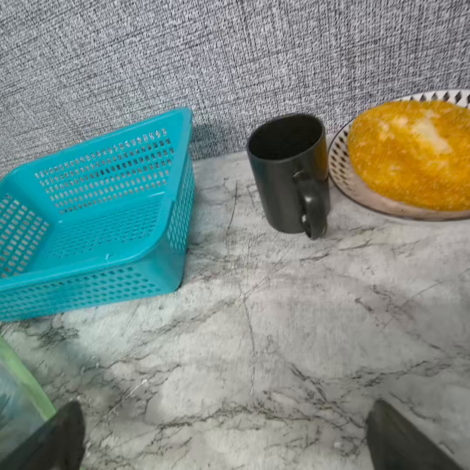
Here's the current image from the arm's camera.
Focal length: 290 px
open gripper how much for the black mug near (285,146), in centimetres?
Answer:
7
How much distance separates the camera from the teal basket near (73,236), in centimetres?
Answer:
51
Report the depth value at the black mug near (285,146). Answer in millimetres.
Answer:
343
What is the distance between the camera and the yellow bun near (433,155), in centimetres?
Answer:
27
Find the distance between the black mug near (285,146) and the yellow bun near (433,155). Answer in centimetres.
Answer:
15
